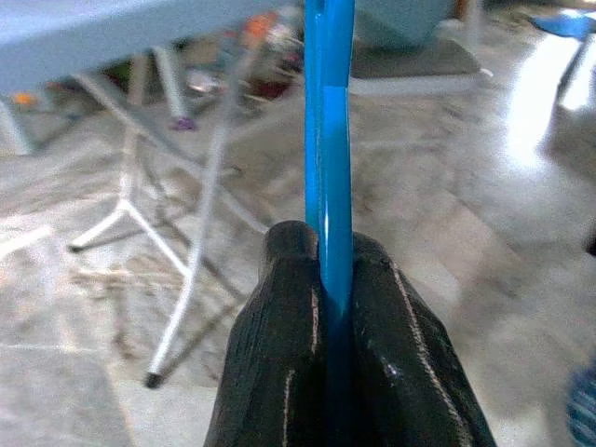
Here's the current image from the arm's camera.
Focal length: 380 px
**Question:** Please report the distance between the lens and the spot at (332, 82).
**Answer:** roughly 3 in

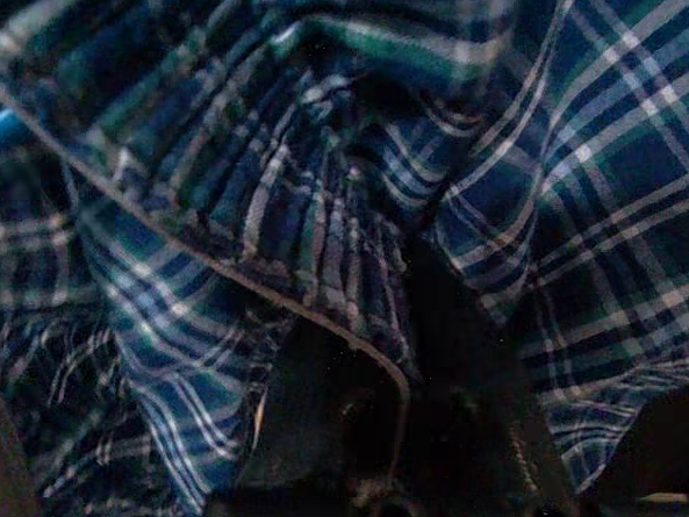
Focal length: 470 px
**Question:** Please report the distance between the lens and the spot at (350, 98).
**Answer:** roughly 3 in

